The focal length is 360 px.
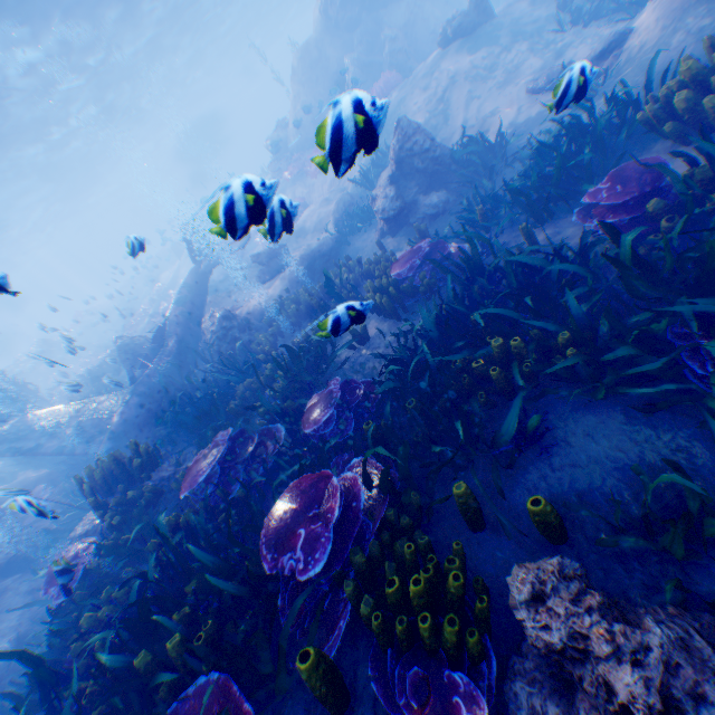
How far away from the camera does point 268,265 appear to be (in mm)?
12641

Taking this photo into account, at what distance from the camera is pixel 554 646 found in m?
2.20

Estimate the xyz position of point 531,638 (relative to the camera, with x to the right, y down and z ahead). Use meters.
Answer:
(1.14, 1.84, 2.34)

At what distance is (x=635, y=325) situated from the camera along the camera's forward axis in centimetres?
385

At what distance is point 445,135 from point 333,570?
13058 millimetres

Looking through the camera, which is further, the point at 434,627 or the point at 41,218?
the point at 41,218

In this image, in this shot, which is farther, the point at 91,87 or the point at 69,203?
the point at 69,203

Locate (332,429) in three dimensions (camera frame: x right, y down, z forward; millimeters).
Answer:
(-380, 1090, 5410)

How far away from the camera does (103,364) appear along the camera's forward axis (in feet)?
61.2

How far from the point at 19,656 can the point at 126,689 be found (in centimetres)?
125

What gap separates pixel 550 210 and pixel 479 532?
531 centimetres

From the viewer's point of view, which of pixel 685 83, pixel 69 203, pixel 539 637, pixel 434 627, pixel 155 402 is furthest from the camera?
pixel 69 203

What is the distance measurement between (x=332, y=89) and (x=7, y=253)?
48.6m

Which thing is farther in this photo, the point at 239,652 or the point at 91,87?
the point at 91,87

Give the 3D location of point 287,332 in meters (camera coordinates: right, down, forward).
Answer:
(-1.99, -0.72, 10.20)

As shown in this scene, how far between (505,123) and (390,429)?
1072cm

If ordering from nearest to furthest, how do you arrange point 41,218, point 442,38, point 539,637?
point 539,637, point 442,38, point 41,218

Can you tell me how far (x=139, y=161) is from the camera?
53.4 m

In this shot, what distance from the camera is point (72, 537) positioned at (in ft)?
22.3

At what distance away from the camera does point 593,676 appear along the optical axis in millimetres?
2061

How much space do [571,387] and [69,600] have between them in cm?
789

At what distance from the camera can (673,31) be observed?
254 inches

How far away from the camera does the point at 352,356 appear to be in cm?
732
